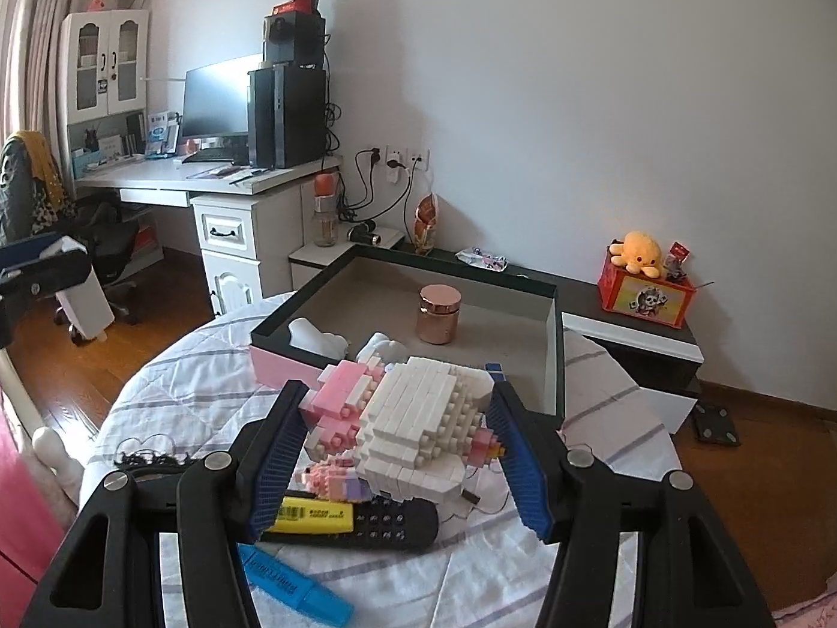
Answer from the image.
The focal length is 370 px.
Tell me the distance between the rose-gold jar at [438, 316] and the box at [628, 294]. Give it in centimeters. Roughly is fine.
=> 97
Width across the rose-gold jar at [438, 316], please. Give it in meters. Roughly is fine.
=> 0.04
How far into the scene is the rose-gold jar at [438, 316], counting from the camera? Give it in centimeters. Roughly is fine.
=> 39
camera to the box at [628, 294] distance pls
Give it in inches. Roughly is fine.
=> 41
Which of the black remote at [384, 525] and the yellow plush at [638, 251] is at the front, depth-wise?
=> black remote
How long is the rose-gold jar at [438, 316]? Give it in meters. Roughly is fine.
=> 0.07
